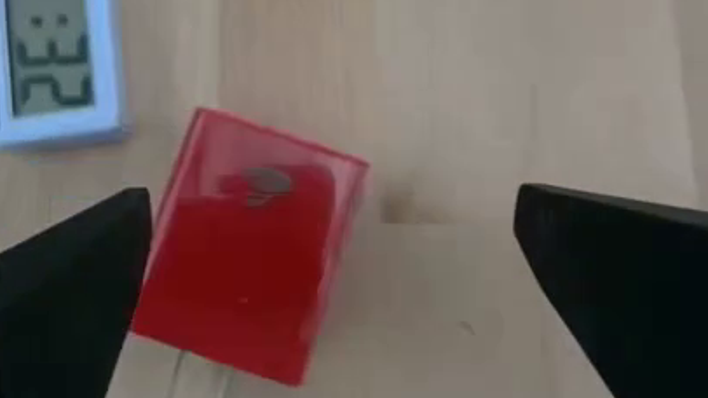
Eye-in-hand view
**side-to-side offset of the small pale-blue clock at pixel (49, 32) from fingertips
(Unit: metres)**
0.08 metres left

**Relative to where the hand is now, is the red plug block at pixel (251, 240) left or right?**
left

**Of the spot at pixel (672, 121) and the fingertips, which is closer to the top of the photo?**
the spot at pixel (672, 121)

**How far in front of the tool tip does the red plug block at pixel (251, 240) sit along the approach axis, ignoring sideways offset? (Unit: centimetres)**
2 centimetres

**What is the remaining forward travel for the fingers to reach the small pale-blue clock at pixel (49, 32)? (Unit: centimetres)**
6 centimetres

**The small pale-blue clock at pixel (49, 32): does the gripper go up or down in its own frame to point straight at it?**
up

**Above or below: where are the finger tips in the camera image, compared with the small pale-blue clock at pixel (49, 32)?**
below

